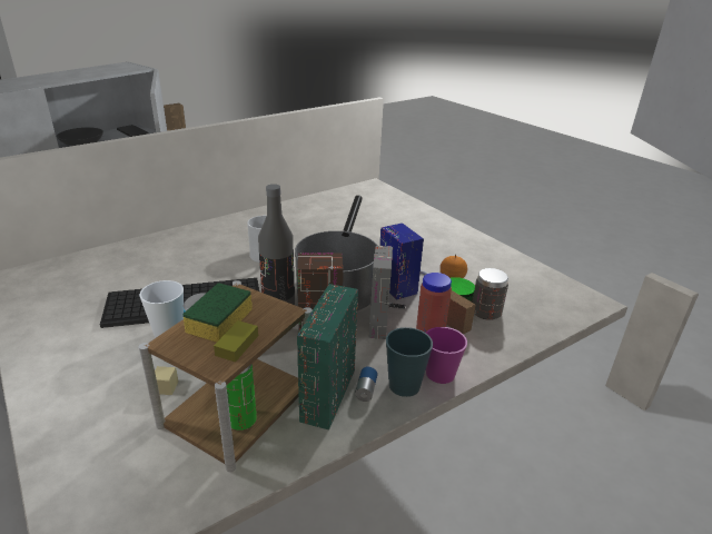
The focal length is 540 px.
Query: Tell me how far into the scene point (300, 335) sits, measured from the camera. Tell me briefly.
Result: 84.8 cm.
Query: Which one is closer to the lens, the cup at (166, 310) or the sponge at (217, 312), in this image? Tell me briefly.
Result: I'd say the sponge.
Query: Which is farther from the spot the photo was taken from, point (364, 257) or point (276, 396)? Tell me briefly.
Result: Point (364, 257) is further.
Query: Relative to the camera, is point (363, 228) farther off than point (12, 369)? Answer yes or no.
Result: yes
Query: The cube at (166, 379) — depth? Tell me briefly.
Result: Somewhere near 97.1 cm.
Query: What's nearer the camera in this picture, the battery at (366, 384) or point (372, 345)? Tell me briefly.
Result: Pretty sure it's the battery at (366, 384).
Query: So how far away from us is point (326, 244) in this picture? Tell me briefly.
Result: Somewhere near 135.5 cm.
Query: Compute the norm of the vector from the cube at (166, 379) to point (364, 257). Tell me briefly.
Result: Roughly 57.8 cm.
